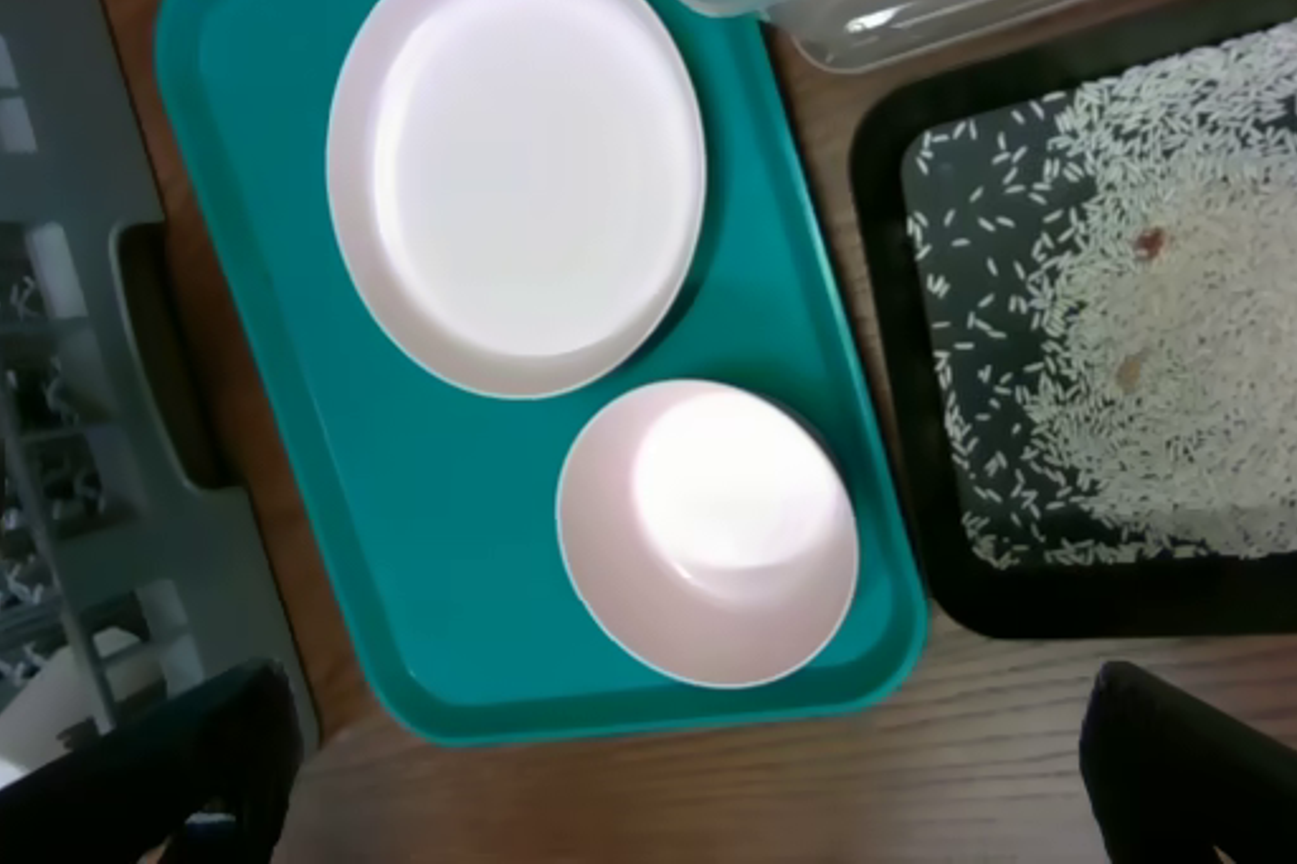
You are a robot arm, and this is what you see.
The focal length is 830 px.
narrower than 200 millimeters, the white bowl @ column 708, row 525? Yes.
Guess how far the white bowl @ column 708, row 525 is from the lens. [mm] About 355 millimeters.
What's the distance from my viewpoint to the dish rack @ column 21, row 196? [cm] About 39.5 centimeters.
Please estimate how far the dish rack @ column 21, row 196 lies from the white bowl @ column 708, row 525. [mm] About 368 millimeters.
